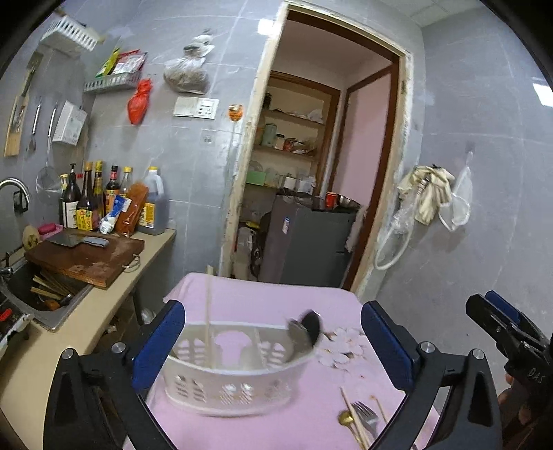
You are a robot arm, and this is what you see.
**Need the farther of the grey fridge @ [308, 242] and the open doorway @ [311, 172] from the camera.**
The open doorway

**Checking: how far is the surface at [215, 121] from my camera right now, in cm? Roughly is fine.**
70 centimetres

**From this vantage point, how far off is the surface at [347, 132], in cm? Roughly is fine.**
171 centimetres

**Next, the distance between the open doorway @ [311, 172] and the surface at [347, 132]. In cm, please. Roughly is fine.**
61 centimetres

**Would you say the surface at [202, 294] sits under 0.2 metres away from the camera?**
No

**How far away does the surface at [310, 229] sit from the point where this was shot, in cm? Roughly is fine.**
131 centimetres

